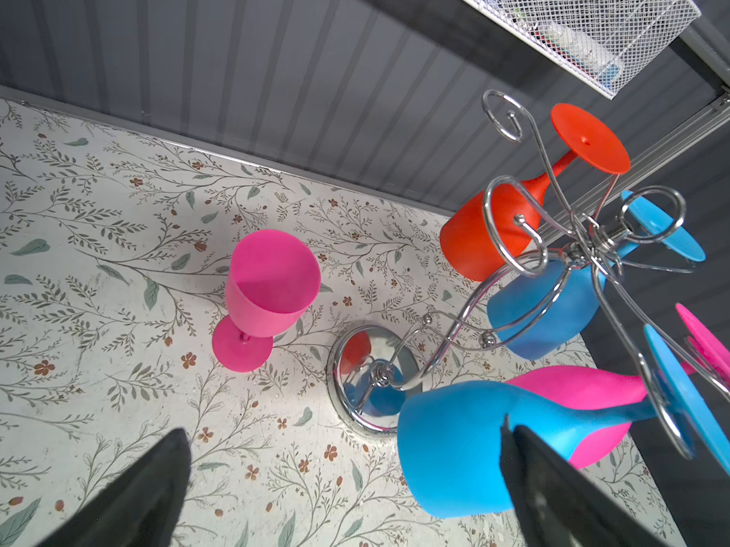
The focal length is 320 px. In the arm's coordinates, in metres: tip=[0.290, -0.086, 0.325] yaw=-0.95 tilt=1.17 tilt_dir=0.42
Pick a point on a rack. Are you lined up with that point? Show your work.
Rack: pixel (377, 351)
Where the gripper would land, going straight down: (216, 502)
Error right in the picture ≈ 0.182 m
Error up in the picture ≈ 0.171 m
Picture right, in the arm's axes = (cos(yaw), sin(yaw)) = (cos(-0.95), sin(-0.95)) = (0.582, -0.813)
Picture up, in the arm's axes = (-sin(yaw), cos(yaw)) = (0.813, 0.582)
Move = error right · picture right + error up · picture up = 0.182 · (0.582, -0.813) + 0.171 · (0.813, 0.582) = (0.245, -0.048) m
Goal = tip + move = (0.290, -0.086) + (0.245, -0.048) = (0.535, -0.134) m
Length of the move = √(0.245² + (-0.048)²) = 0.250 m
Lined up (within 0.02 m)? 0.250 ≥ 0.02, so no
